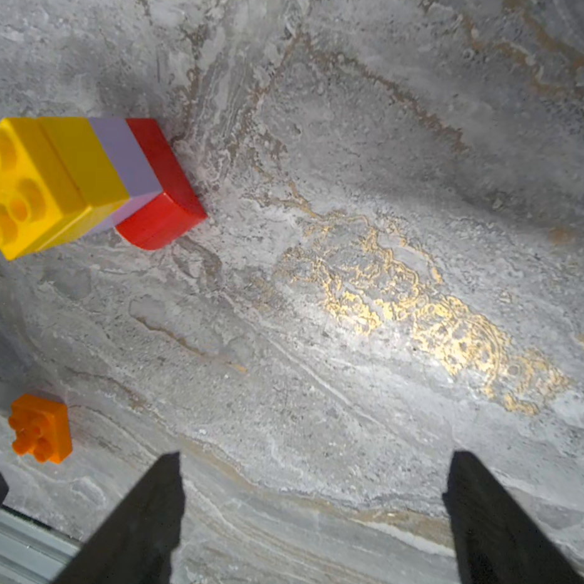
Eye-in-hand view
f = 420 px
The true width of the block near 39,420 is 3 centimeters.
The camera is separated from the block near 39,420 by 24 centimeters.
